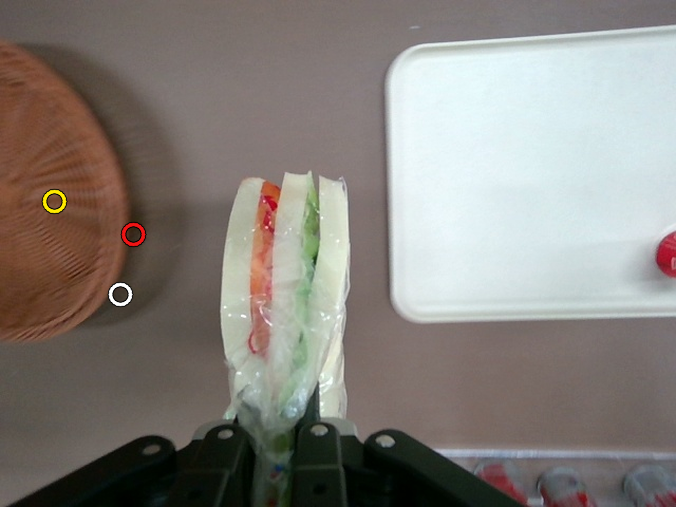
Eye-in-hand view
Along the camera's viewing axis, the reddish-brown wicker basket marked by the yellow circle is 42.4 cm out.
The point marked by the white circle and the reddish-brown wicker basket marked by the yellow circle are 11.7 cm apart.
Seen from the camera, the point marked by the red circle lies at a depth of 43.9 cm.
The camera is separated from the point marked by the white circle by 46.0 cm.
